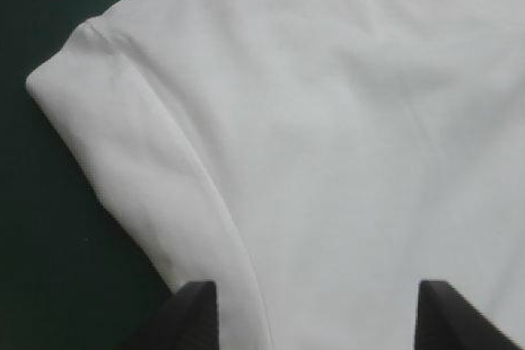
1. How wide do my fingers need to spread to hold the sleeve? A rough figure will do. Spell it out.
forty-five millimetres
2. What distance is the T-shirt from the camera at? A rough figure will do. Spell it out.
two hundred seventy-three millimetres
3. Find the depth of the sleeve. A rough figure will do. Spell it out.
two hundred forty millimetres
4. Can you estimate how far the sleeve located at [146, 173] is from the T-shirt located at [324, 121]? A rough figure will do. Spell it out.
eighty-eight millimetres
